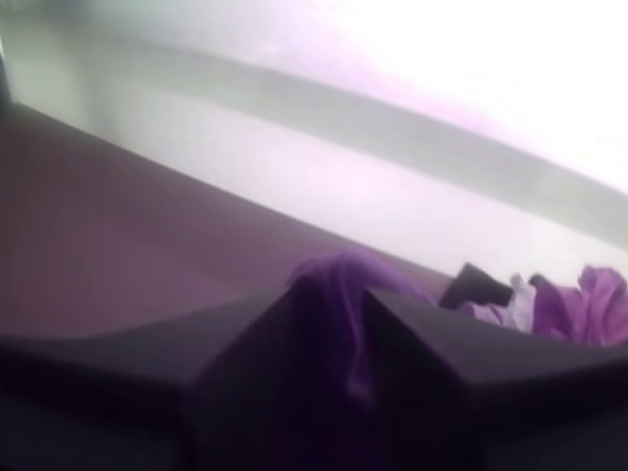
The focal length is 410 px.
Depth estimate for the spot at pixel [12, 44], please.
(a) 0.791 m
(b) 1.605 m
(a)
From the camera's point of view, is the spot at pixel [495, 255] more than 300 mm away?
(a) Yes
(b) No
(a)
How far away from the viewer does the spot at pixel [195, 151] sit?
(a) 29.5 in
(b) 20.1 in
(a)
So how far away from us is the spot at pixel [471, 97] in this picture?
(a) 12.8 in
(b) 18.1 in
(b)
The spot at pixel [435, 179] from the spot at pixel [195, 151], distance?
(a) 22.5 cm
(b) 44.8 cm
(b)
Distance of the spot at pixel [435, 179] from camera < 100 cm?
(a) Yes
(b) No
(a)
